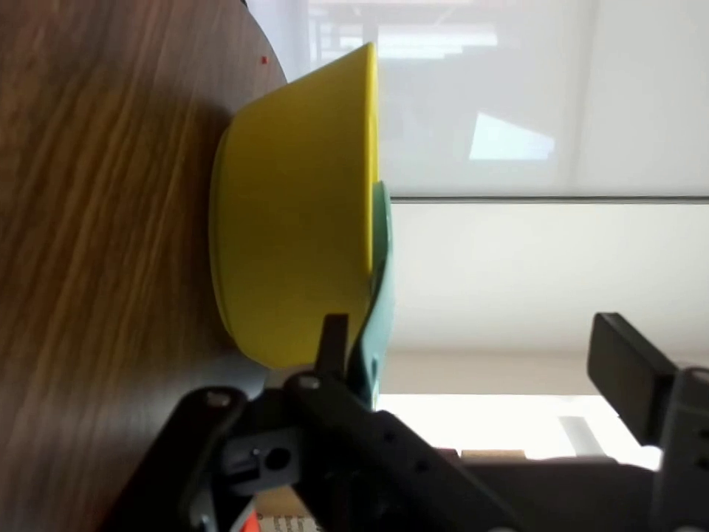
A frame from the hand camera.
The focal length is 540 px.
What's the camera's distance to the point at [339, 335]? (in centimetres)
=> 14.3 centimetres
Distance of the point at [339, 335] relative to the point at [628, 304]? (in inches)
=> 81.2 inches
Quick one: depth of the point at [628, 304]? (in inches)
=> 76.5 inches
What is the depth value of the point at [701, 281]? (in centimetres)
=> 189.0 centimetres
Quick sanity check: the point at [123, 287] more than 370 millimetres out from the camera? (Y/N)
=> N
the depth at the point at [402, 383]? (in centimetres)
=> 200.6 centimetres
